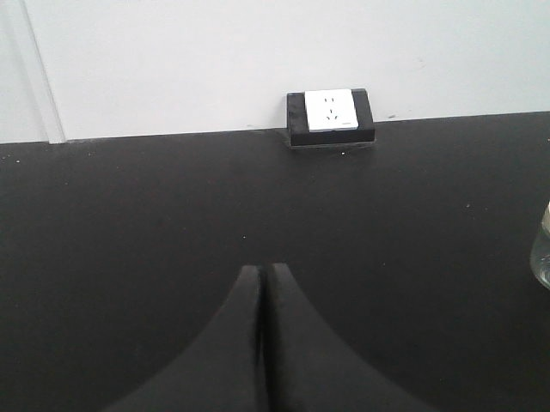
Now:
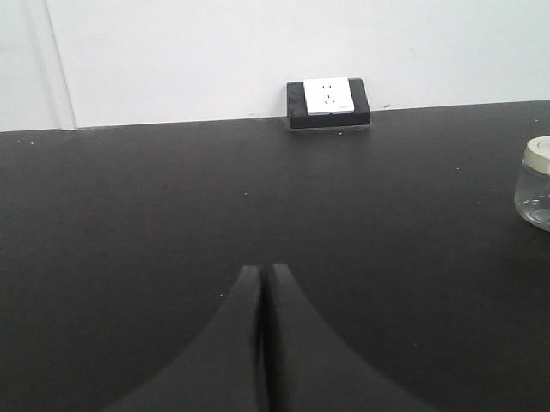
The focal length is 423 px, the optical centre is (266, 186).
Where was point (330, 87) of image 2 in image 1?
[332, 100]
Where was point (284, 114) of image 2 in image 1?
[284, 126]
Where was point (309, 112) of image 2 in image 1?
[311, 129]
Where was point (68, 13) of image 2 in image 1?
[51, 22]
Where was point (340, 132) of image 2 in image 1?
[343, 152]
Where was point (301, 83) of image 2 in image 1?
[302, 95]
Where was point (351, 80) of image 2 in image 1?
[354, 91]
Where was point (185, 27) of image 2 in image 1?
[178, 36]
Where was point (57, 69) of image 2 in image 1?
[41, 80]
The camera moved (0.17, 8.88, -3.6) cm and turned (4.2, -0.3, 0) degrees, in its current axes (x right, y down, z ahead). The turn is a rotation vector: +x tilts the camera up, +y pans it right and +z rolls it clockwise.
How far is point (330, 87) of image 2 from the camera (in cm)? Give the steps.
Match in image 1: (332, 100)
Lens distortion: small
Corrected for the turn = (332, 100) rotated by (-4.2, 0.3, 0) degrees = (333, 132)
Shift in y = 132 - 87 = 45 px
Pixels from centre = 132 - 186 = -54 px
Depth = (focal length * move down - pixels from centre * move ahead) / shift = (423 * 8.88 - (-54) * (-3.6)) / 45 = (3756.24 - 194.4) / 45 = 3561.84 / 45 = 79.2 cm
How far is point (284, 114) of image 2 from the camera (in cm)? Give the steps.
Match in image 1: (284, 126)
Lens distortion: small
Corrected for the turn = (284, 126) rotated by (-4.2, 0.3, 0) degrees = (286, 157)
Shift in y = 157 - 114 = 43 px
Pixels from centre = 157 - 186 = -29 px
Depth = (focal length * move down - pixels from centre * move ahead) / shift = (423 * 8.88 - (-29) * (-3.6)) / 43 = (3756.24 - 104.4) / 43 = 3651.84 / 43 = 84.9 cm
